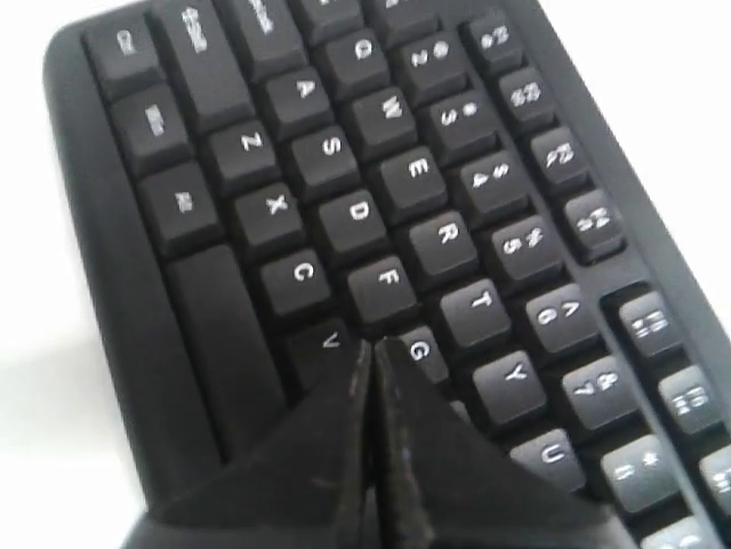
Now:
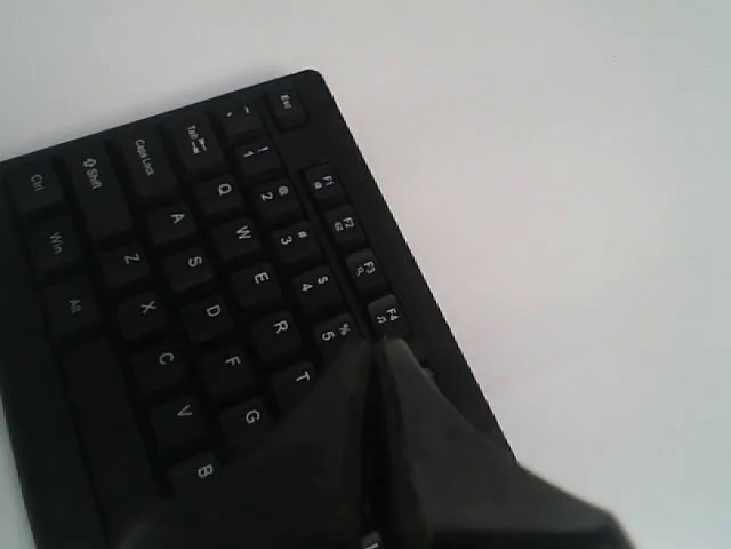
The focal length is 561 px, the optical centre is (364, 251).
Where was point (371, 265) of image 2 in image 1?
[568, 149]
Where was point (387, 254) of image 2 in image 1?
[587, 135]
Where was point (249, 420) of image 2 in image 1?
[415, 355]
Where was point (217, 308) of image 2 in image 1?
[364, 207]
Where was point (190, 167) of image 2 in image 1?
[318, 21]
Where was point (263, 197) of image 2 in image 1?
[414, 59]
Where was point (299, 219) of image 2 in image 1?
[465, 87]
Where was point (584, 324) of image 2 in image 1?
out of view
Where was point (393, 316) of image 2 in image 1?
[602, 219]
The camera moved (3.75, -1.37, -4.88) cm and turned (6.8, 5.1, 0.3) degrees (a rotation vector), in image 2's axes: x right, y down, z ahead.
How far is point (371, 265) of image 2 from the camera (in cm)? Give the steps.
In image 1: (568, 149)
Lens distortion: small
Corrected for the turn = (568, 149) rotated by (-6.8, -5.1, -0.3) degrees = (510, 218)
Parallax in x = 510 - 371 = 139 px
Pixels from centre = 510 - 364 = 146 px
Depth = (focal length * move right - pixels from centre * move ahead) / parallax = (561 * 3.75 - 146 * (-4.88)) / 139 = (2103.75 - (-712.48)) / 139 = 2816.23 / 139 = 20.3 cm
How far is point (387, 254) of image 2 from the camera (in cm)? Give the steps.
In image 1: (587, 135)
Lens distortion: small
Corrected for the turn = (587, 135) rotated by (-6.8, -5.1, -0.3) degrees = (527, 205)
Parallax in x = 527 - 387 = 140 px
Pixels from centre = 527 - 364 = 163 px
Depth = (focal length * move right - pixels from centre * move ahead) / parallax = (561 * 3.75 - 163 * (-4.88)) / 140 = (2103.75 - (-795.44)) / 140 = 2899.19 / 140 = 20.7 cm
